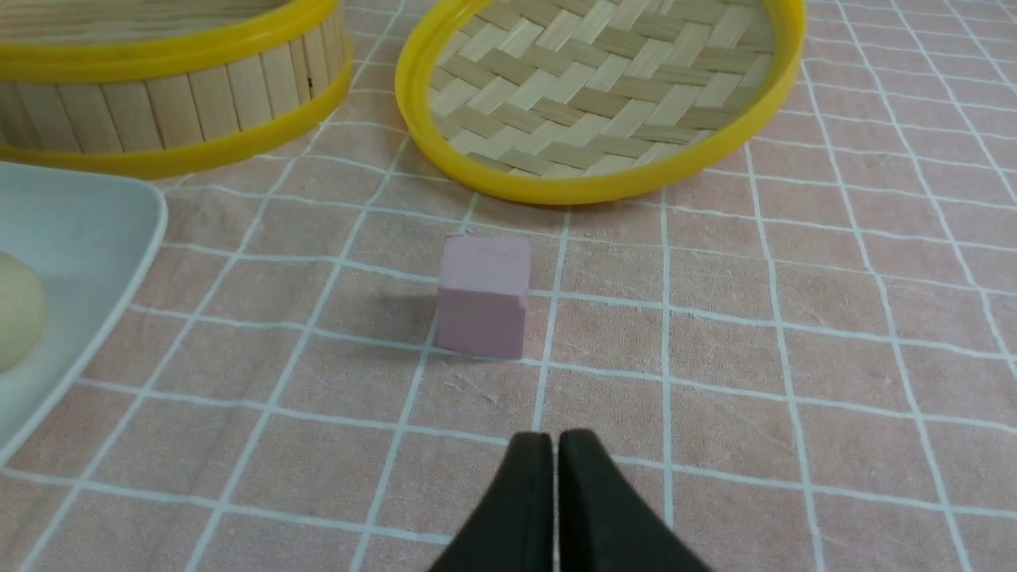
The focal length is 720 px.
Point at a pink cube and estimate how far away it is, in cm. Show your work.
Position in the image: (485, 260)
Endpoints: (479, 355), (487, 237)
Apparent size = √((487 − 479)² + (355 − 237)²) = 118 px
Real size ≈ 4.6 cm
Distance from the camera = focal length × real size ÷ apparent size = 720 × 4.6 ÷ 118 = 28.1 cm
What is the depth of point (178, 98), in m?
0.342
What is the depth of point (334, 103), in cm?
41.6
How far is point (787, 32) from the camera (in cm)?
36.3
